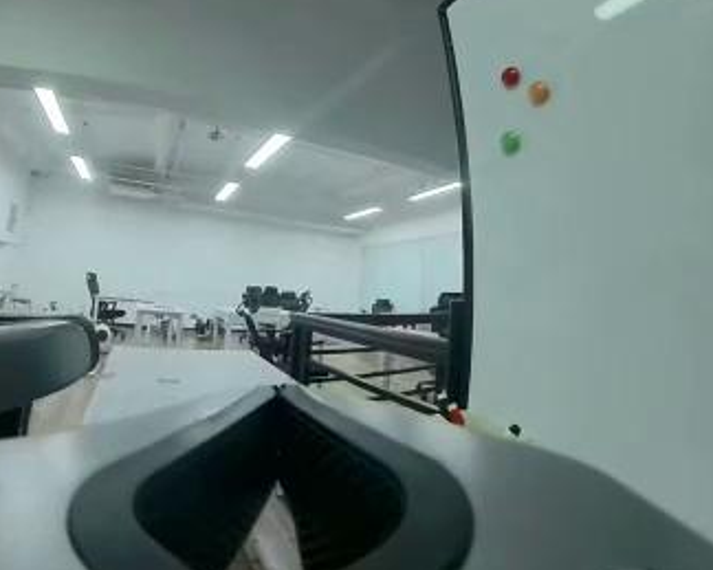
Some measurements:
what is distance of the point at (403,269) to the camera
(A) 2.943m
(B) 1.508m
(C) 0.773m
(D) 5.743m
(D) 5.743m
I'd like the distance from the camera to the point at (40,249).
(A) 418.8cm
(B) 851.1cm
(A) 418.8cm
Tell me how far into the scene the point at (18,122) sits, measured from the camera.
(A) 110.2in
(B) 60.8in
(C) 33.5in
(A) 110.2in
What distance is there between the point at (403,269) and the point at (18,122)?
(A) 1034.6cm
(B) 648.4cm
(B) 648.4cm
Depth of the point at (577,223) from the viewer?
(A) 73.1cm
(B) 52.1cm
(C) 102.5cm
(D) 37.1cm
(D) 37.1cm
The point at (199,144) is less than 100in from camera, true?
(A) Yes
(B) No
(B) No
